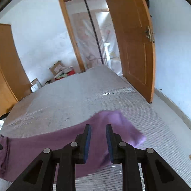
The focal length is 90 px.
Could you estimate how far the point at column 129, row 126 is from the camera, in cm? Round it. 17 cm
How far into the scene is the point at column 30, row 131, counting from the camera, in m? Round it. 0.26 m
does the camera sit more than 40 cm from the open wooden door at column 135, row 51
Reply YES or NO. YES
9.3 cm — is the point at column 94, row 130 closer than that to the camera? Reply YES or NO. NO
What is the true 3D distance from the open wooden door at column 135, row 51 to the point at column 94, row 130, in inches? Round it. 50 in
